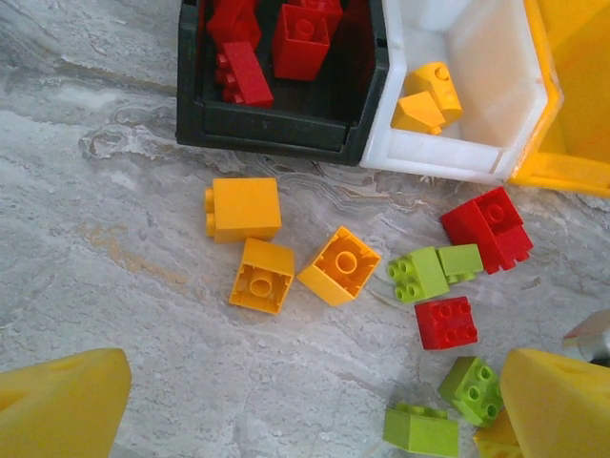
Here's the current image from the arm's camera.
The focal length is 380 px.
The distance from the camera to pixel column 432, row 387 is 25.3 cm.
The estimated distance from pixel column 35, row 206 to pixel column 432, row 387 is 27.6 cm.
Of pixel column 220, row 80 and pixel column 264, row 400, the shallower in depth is pixel column 264, row 400.
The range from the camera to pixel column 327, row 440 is 22.5 cm.
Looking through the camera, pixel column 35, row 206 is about 21.8 cm away.
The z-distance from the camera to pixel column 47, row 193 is 22.2 cm.
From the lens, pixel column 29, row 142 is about 22.8 cm away.
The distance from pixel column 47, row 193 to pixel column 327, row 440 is 22.5 cm.
